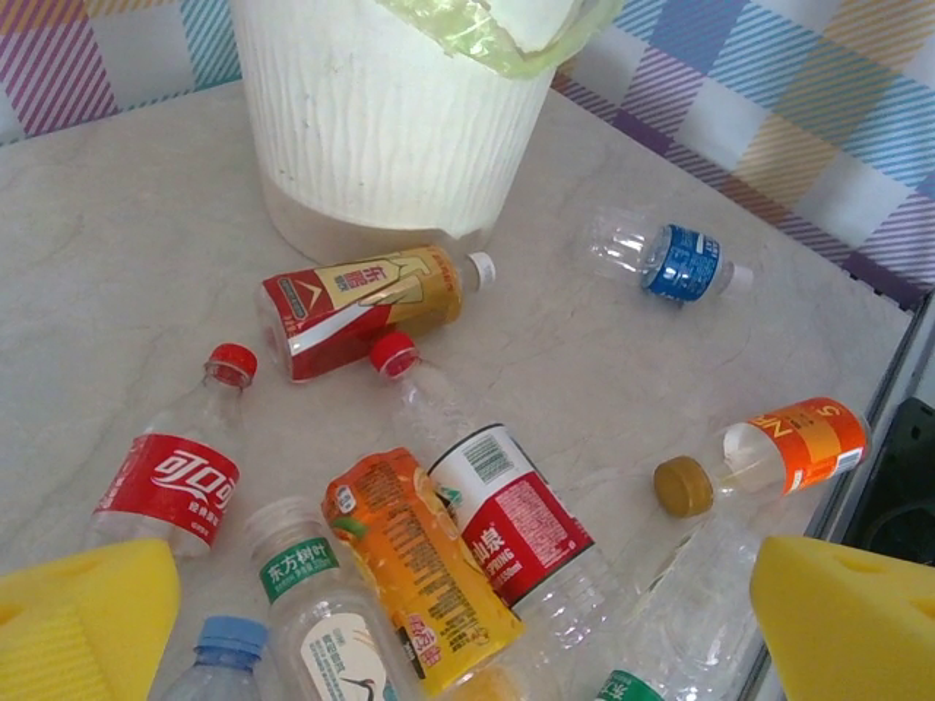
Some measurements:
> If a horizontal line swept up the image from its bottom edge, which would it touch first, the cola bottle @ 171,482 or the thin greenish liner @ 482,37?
The cola bottle.
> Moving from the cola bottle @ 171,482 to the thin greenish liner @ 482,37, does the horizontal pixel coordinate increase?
Yes.
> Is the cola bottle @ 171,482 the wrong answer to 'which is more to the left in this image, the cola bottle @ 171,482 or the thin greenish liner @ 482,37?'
No.
